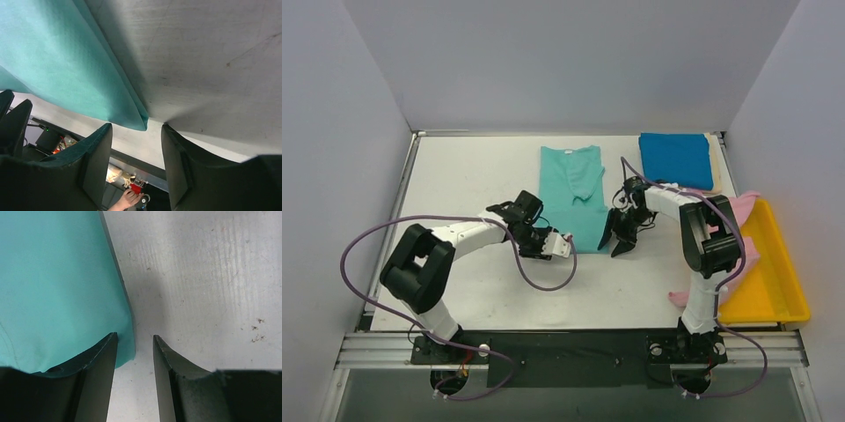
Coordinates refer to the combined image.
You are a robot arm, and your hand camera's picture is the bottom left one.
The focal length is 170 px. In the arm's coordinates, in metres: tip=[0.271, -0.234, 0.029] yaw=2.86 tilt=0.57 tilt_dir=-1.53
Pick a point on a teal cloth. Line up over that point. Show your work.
Teal cloth: at (57, 285)
Spot straight below the gripper: (139, 329)
Gap right in the image ≈ -0.081 m
Gap up in the image ≈ 0.039 m
Image right, in the arm's axes = (cos(yaw), sin(yaw)) = (cos(2.86), sin(2.86)) = (-0.961, 0.278)
Image up, in the arm's axes = (-sin(yaw), cos(yaw)) = (-0.278, -0.961)
Move = gap right × image right + gap up × image up = -0.081 × (-0.961, 0.278) + 0.039 × (-0.278, -0.961) = (0.067, -0.060) m
New position = tip + move = (0.271, -0.234) + (0.067, -0.060) = (0.338, -0.294) m
Length of the move = √(0.067² + (-0.060)²) = 0.090 m
Lined up to begin with (within 0.02 m)? 0.090 ≥ 0.02, so no
